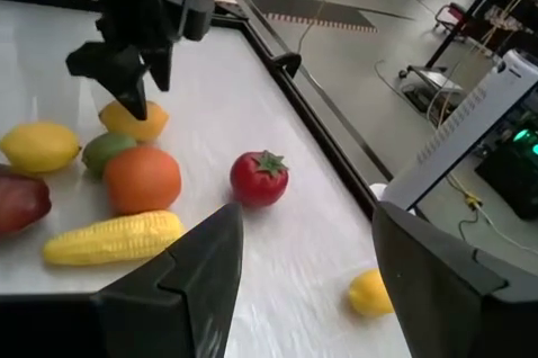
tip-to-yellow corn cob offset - 14 cm to the left, 13 cm down, 19 cm forward
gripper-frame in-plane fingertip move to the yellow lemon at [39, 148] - 24 cm to the left, 6 cm down
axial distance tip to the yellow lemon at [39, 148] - 24 cm
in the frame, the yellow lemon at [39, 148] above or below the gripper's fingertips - above
